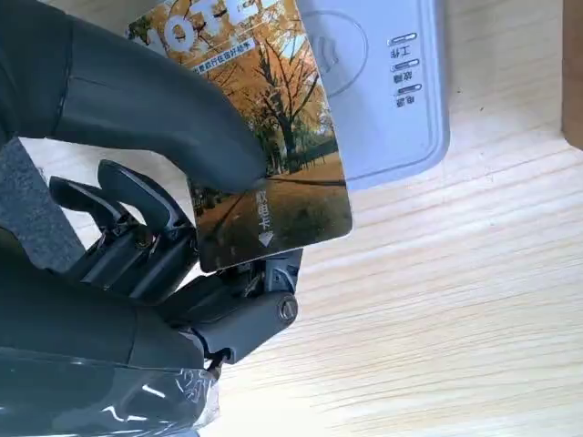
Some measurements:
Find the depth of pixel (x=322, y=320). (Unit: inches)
9.3 inches
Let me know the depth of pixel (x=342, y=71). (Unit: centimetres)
14.5 centimetres
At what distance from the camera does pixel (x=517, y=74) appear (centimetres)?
17.9 centimetres
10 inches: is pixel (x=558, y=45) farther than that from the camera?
no
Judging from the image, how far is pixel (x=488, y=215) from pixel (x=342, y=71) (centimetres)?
11.3 centimetres
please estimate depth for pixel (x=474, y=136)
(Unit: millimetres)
189 millimetres
